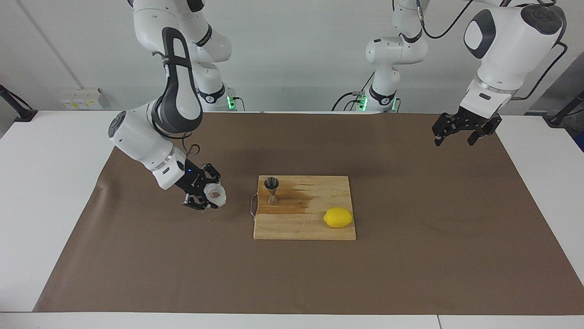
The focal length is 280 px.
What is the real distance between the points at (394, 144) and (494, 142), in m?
0.422
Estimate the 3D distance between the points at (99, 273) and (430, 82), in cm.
205.5
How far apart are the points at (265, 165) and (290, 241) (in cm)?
31.5
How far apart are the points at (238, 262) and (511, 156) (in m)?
1.126
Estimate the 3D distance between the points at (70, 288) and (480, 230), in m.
1.283
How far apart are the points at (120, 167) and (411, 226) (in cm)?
107.5
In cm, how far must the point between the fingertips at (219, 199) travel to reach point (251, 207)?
13.7
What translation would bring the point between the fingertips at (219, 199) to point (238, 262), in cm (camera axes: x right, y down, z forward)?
6.0, 19.1, -0.3
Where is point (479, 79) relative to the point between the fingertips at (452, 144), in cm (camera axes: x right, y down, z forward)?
-4.1, -12.4, -17.1
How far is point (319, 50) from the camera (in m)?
1.693
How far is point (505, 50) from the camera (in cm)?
52.4
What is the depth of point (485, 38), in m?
0.563
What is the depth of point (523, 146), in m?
1.158
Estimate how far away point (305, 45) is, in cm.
167.3
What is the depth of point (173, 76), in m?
0.651
